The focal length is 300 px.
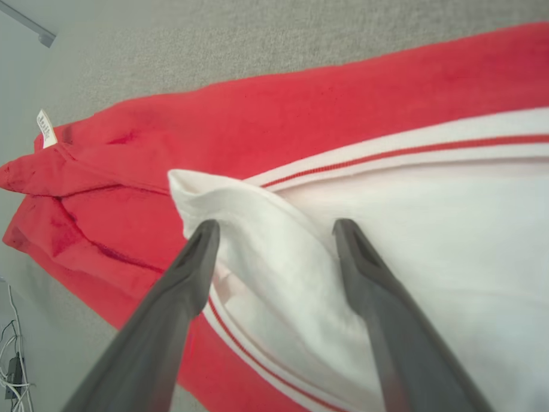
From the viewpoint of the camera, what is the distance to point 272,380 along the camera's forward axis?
11.2 cm

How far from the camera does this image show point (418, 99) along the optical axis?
0.104 m

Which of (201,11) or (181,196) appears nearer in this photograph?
(181,196)

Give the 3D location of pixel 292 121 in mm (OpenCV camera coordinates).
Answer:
(8, -37, 128)

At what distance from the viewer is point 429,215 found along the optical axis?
9.4 centimetres

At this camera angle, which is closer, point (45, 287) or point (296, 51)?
point (296, 51)

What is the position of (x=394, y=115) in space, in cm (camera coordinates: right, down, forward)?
(4.3, -3.3, 10.7)

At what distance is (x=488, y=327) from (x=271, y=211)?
7.4 cm

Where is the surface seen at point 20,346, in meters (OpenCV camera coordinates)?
(-0.790, 0.438, 0.873)

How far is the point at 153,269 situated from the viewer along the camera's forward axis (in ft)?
0.528

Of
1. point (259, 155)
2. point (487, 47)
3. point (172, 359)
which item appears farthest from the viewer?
point (259, 155)

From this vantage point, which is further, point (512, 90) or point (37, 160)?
point (37, 160)

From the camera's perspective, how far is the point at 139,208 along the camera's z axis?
0.606 feet

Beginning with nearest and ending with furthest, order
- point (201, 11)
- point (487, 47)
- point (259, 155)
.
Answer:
point (487, 47) → point (259, 155) → point (201, 11)

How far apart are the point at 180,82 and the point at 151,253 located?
0.377 feet

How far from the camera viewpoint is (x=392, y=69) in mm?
111

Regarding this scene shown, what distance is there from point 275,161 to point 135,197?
11.0cm

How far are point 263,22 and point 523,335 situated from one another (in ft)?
0.588

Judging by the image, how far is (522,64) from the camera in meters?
0.089

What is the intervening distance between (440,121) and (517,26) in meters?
0.038

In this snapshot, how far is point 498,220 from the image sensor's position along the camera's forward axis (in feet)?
0.282

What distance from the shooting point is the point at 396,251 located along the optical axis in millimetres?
98
